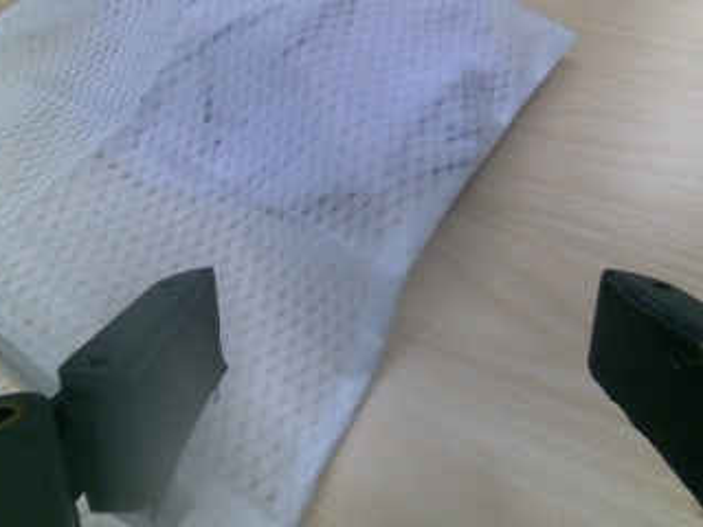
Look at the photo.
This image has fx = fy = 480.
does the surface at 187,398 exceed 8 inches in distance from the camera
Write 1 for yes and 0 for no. 0
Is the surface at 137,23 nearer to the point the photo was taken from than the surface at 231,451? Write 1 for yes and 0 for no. 0
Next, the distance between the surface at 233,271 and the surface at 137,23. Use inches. 6.3
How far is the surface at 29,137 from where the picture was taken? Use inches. 9.1
